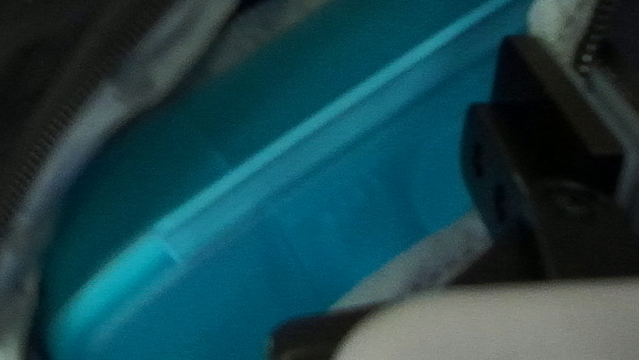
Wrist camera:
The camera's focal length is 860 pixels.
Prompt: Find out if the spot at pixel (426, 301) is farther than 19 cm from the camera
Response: no

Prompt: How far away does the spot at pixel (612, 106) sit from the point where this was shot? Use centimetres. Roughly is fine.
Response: 14 cm

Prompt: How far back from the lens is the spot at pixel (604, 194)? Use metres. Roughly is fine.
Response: 0.13 m

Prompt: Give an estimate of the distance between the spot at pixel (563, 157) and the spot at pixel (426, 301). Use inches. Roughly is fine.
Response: 2 in

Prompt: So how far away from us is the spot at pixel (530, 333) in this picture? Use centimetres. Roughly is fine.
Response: 9 cm

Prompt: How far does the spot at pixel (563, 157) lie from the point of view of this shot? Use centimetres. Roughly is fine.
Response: 14 cm

